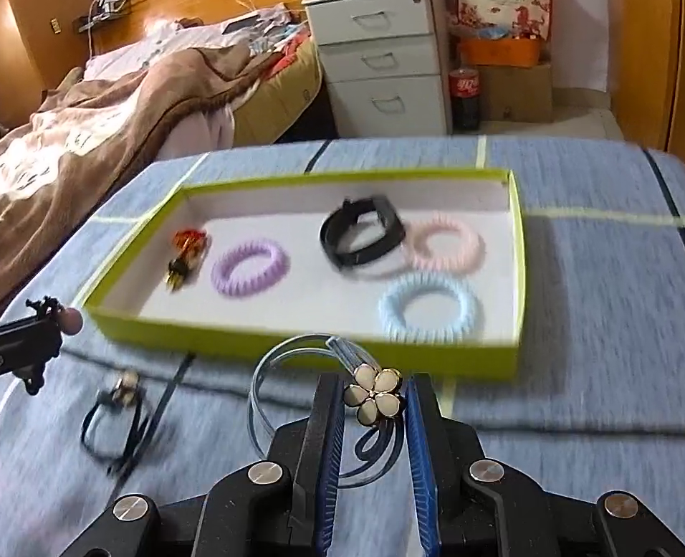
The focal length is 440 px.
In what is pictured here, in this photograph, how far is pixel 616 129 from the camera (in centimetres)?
133.7

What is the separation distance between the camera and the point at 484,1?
4.105 ft

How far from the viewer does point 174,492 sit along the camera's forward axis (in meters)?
0.191

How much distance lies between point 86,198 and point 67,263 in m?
0.376

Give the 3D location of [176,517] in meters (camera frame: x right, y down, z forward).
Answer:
(-0.030, 0.043, 0.067)

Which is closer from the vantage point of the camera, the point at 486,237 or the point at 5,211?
the point at 486,237

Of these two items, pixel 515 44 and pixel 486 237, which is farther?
pixel 515 44

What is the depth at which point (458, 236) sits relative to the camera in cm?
28.5

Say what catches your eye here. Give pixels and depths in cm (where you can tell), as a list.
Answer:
- brown blanket (87, 155): 84.6 cm
- cream flower (372, 393): 11.8 cm
- lime-green tray (302, 346)
- pink coil ring (446, 244)

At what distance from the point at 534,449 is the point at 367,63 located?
1.328m

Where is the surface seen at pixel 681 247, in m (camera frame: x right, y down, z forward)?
(0.224, -0.021, 0.229)

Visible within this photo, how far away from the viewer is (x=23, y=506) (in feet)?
0.625

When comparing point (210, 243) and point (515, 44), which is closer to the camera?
point (210, 243)

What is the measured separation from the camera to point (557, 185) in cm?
30.6

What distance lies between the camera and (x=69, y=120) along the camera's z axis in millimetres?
1257

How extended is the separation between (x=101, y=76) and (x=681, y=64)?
2.150 metres

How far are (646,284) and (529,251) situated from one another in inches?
3.12

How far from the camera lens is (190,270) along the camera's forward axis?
1.062 ft
